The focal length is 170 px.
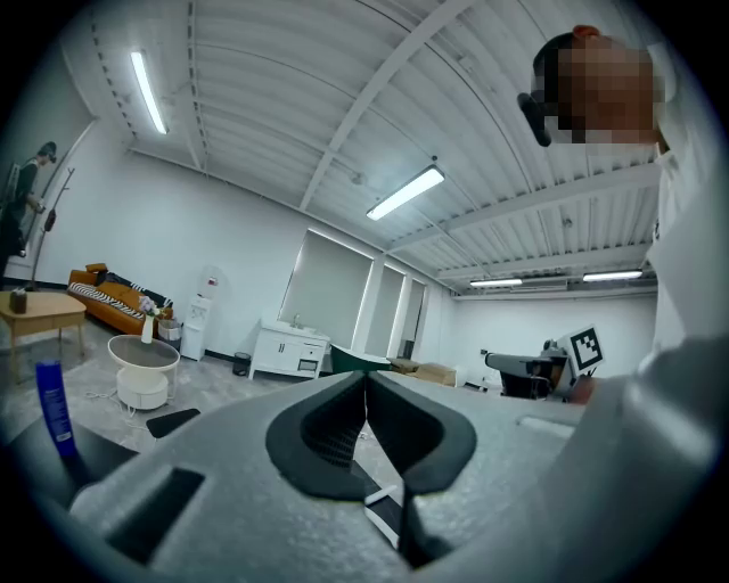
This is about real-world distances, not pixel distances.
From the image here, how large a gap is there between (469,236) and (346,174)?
2226mm

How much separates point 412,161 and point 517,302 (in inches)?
168.34

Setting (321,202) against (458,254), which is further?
(458,254)

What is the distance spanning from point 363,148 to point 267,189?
5.964 feet

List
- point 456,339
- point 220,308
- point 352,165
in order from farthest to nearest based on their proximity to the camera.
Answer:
point 456,339 > point 220,308 > point 352,165

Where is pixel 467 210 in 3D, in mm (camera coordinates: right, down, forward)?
(1444, -1105, 2110)

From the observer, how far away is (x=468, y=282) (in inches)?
174.27

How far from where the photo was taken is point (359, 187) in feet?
7.355

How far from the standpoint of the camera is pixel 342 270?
11.318ft

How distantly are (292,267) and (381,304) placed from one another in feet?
6.887

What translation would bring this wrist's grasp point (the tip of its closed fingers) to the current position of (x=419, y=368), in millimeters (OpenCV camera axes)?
(1012, 1459, 2878)

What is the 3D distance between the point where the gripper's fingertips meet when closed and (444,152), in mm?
2106

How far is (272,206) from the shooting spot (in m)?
2.703

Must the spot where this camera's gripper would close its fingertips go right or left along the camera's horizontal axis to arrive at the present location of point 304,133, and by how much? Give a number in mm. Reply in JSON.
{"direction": "left", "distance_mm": 690}

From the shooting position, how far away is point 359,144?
1.560m

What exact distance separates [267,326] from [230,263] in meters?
1.237

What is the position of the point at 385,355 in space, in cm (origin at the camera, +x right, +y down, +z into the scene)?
(48.9, 164.5, 399.5)

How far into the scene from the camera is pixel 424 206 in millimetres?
2321

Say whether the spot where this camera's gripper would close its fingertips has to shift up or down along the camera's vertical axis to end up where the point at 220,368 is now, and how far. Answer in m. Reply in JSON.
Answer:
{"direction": "down", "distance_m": 1.081}

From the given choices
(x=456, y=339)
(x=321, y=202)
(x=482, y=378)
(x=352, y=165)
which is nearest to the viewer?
(x=352, y=165)

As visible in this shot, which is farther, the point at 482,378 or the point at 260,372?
the point at 482,378

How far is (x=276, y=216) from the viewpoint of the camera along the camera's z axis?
2743mm

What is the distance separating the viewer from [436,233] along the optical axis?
8.573 feet

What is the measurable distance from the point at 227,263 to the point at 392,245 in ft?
10.111

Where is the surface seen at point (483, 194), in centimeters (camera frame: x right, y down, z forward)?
(147.7, -117.8, 175.3)

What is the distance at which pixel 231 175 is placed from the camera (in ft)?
6.890

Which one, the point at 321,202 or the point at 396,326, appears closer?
the point at 321,202
